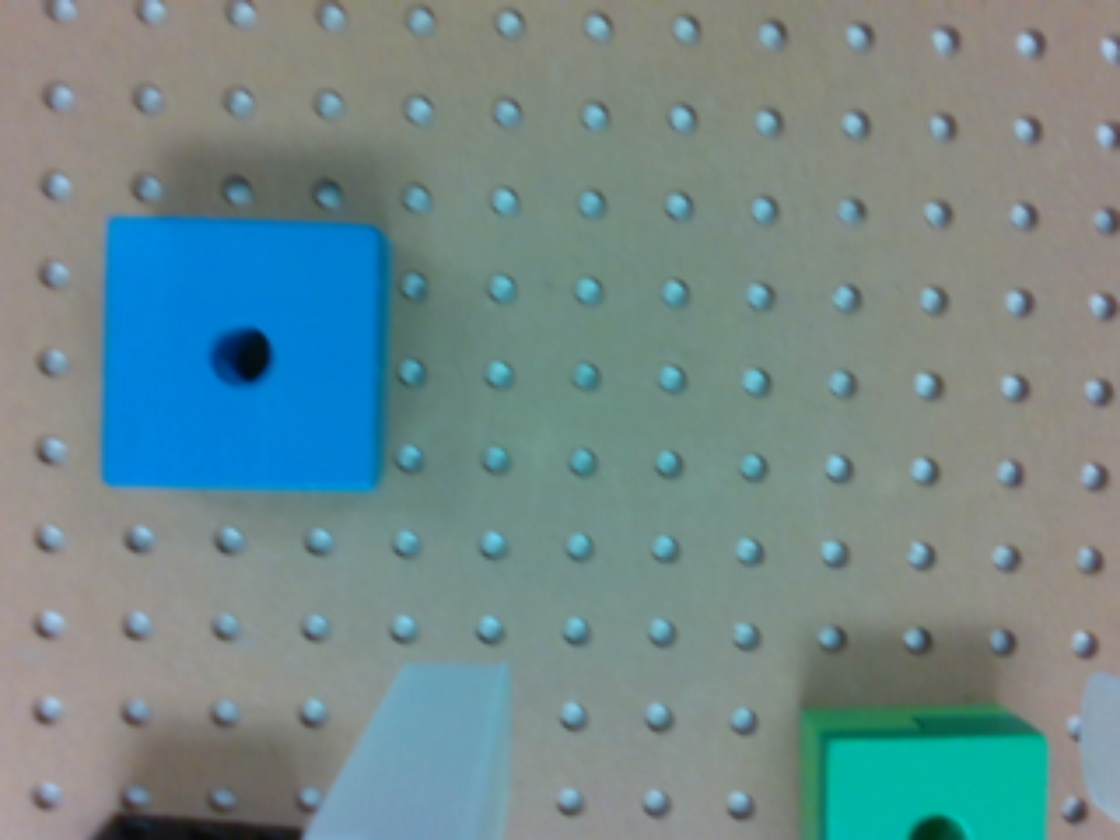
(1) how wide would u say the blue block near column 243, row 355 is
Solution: 2.8 in, roughly.
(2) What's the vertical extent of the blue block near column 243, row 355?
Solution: It's 1.2 in tall.
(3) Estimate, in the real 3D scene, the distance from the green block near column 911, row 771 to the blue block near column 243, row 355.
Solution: The distance is about 8.5 in.
